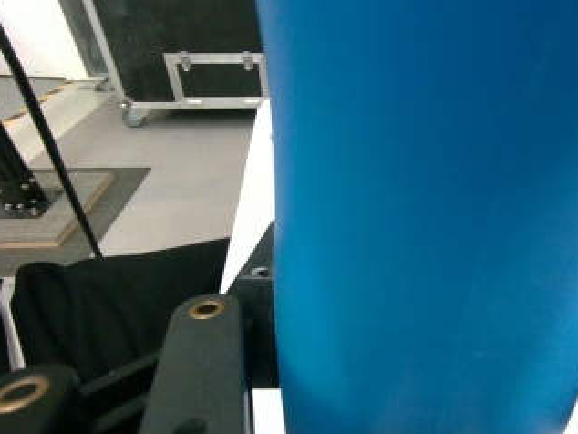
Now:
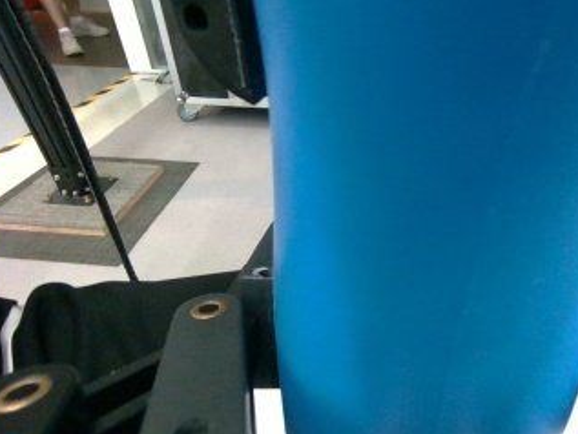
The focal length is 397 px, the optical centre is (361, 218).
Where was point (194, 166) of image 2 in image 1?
[145, 171]
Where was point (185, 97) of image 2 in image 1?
[129, 103]
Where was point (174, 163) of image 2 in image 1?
[123, 169]
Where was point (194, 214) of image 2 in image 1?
[151, 217]
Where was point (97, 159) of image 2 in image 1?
[40, 171]
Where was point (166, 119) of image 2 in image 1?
[111, 126]
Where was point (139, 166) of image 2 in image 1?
[87, 175]
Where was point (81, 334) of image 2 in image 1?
[72, 301]
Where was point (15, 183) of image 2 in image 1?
out of view
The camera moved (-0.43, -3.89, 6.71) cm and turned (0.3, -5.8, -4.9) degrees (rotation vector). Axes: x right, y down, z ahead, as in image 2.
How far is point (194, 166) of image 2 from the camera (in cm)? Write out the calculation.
In image 1: (145, 171)
Lens distortion: small
With the camera's turn undone = (145, 171) rotated by (-0.3, 5.8, 4.9) degrees = (199, 160)
Disparity in y = 160 − 166 = -6 px, too small to triangulate
Depth ≈ 171.5 cm
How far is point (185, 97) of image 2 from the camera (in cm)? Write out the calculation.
In image 1: (129, 103)
Lens distortion: small
With the camera's turn undone = (129, 103) rotated by (-0.3, 5.8, 4.9) degrees = (190, 94)
Disparity in x = 190 − 185 = 5 px, too small to triangulate
Depth ≈ 211.0 cm
